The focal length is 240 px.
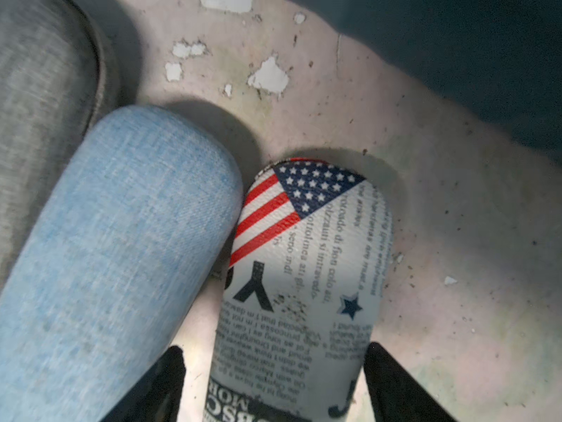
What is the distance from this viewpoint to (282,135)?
0.109 m

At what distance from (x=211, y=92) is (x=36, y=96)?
0.192 ft

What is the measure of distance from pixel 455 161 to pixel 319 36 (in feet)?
0.268

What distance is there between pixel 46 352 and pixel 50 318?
0.039 ft

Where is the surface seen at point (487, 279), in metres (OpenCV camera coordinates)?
(0.105, 0.033, 0.128)

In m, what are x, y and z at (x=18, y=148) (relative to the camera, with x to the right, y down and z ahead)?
(-0.083, -0.018, 0.070)

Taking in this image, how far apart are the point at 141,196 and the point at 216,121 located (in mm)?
47

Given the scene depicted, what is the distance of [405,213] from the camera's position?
11.9cm

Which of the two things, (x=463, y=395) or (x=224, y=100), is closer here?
(x=224, y=100)

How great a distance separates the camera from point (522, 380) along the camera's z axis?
0.139m

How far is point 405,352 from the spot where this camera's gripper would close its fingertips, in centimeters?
8.4

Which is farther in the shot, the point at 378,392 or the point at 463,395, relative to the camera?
the point at 463,395

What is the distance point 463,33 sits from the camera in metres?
0.106

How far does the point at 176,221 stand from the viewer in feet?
0.256

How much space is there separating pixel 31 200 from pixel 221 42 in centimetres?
9.0

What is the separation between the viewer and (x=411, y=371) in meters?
0.133

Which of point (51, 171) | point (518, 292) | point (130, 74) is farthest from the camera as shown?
point (518, 292)

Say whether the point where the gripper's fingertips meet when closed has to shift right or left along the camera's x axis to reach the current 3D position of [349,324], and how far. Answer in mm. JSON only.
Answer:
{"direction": "right", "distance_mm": 30}

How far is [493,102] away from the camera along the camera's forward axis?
11.3cm

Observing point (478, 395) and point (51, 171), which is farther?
point (478, 395)

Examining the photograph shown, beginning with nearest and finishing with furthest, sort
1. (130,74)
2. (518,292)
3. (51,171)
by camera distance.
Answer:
1. (51,171)
2. (130,74)
3. (518,292)

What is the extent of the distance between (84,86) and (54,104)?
0.010 meters

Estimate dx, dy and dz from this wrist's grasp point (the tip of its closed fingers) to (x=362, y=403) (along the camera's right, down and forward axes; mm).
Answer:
(51, 48, 40)

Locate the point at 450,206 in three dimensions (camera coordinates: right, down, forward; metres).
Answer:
(0.081, -0.002, 0.120)

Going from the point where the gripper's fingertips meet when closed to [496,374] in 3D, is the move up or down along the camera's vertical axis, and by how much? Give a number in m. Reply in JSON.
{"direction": "down", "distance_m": 0.032}

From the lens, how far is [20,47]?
66 millimetres

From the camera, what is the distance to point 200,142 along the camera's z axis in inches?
3.19
